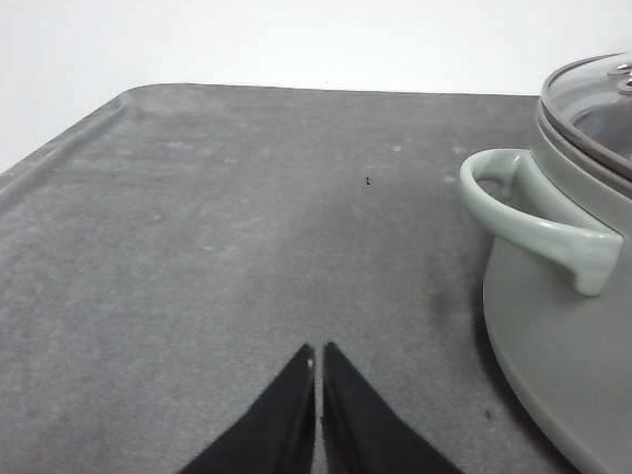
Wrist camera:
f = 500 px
Question: Depth estimate for pixel (422, 385), please.
Answer: ~27 cm

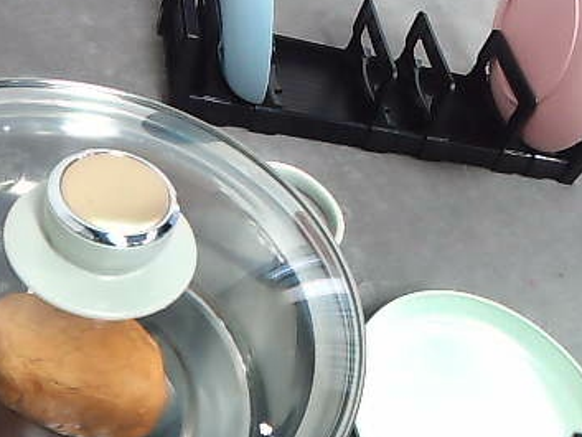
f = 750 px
Question: Depth estimate for pixel (201, 108), please.
Answer: ~61 cm

